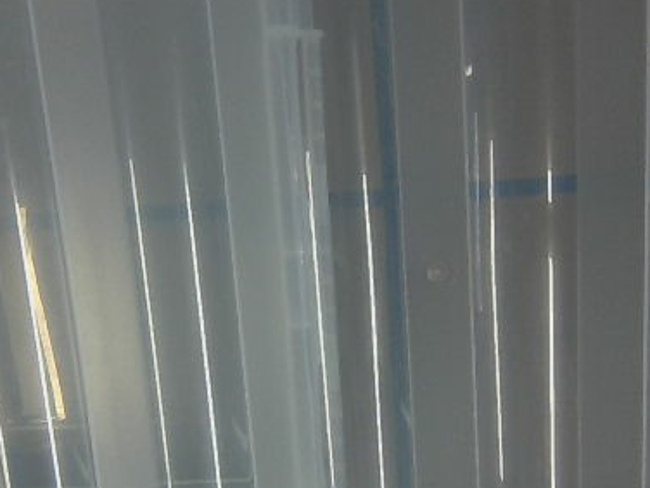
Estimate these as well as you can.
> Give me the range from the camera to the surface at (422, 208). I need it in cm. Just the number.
46.4
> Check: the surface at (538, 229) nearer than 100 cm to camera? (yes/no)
yes
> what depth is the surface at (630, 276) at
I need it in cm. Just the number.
46.7
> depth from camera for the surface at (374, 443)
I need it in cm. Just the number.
48.7
